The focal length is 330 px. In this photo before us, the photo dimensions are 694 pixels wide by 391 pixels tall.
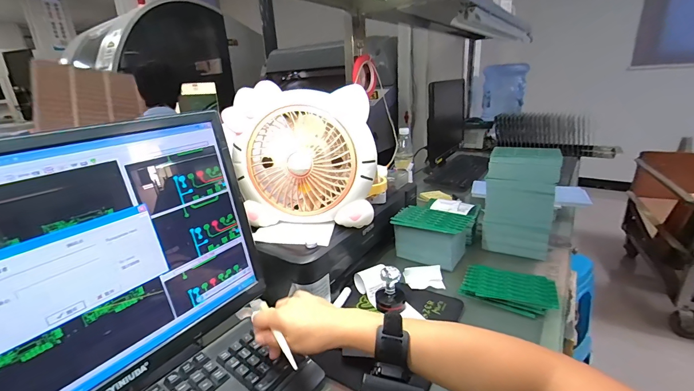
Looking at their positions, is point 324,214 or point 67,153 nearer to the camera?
point 67,153

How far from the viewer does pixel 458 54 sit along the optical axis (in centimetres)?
176.2

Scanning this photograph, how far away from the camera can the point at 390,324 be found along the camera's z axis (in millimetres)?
375

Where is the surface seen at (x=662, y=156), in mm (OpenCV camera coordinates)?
(1697, -208, 1765)

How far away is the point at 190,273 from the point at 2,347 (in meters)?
0.259

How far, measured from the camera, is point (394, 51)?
72.22 inches

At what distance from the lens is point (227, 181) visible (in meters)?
0.492

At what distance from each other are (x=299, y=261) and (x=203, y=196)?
182 mm

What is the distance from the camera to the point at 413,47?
5.822 feet

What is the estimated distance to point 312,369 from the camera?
461 millimetres

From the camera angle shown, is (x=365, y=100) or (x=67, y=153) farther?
(x=365, y=100)

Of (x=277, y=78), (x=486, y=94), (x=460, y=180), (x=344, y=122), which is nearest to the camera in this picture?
(x=344, y=122)

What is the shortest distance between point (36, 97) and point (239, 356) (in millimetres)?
1812

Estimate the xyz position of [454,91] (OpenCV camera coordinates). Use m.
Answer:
(0.485, -0.467, 1.475)

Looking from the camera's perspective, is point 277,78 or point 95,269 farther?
point 277,78

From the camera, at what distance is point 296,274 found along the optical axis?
0.550m

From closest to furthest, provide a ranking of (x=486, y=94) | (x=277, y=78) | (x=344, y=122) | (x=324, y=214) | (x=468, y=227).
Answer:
(x=344, y=122) → (x=324, y=214) → (x=468, y=227) → (x=486, y=94) → (x=277, y=78)

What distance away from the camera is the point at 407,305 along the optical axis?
1.938ft

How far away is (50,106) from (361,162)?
1764mm

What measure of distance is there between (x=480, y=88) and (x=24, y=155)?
1993mm

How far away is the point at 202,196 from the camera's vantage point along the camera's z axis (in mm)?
462

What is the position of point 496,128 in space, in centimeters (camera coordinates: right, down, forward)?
(76.9, -34.4, 169.1)

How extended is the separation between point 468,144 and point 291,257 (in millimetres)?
1386
